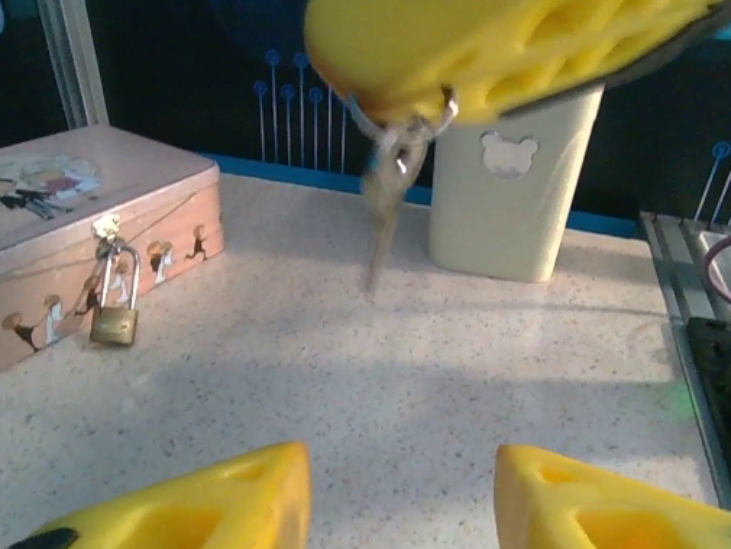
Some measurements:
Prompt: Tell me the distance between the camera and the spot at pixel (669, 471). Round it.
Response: 13 in

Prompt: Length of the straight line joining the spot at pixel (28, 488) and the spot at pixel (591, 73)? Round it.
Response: 14 in

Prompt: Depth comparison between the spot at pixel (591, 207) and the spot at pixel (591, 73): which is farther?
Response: the spot at pixel (591, 207)

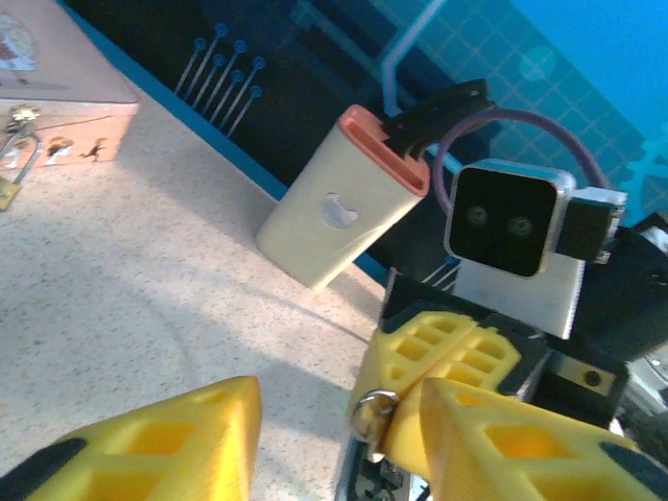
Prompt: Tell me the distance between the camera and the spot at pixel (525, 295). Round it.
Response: 7 in

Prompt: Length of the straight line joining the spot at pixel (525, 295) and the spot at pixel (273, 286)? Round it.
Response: 15 in

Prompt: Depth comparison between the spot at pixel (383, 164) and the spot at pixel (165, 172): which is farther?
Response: the spot at pixel (165, 172)

